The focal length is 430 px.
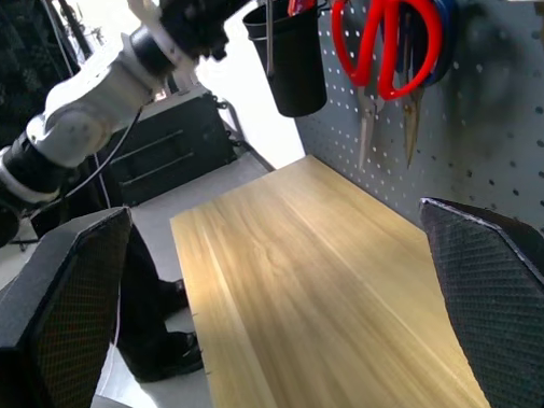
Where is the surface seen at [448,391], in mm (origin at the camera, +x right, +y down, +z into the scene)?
(135, 144, 339)

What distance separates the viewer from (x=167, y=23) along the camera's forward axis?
1.089 feet

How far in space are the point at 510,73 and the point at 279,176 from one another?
1.670 ft

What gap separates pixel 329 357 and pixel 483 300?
0.344 meters

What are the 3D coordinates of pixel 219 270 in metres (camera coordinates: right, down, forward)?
(-0.073, 0.092, 0.582)

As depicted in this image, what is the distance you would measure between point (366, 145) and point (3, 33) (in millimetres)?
773

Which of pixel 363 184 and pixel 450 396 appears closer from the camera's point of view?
pixel 450 396

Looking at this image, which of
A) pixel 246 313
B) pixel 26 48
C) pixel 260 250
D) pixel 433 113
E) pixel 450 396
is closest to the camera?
pixel 450 396

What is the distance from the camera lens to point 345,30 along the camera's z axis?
0.485 metres

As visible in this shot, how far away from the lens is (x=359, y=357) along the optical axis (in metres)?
0.391

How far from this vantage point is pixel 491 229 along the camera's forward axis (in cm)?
7.8

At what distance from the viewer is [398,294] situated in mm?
442

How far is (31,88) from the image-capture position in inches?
33.98

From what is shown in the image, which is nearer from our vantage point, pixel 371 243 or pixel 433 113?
pixel 433 113

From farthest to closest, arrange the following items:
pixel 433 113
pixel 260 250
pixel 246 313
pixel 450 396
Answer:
pixel 260 250 > pixel 246 313 > pixel 433 113 > pixel 450 396

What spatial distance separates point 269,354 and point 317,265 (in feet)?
0.448

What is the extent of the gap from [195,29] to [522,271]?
1.090 feet

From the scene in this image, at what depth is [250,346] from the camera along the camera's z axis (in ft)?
1.458

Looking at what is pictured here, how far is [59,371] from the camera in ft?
0.206

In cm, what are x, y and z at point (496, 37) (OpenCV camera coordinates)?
(15.0, -11.2, 29.0)

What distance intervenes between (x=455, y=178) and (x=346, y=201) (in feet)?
0.741

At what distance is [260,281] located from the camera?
1.746 feet

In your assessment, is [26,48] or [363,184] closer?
[363,184]
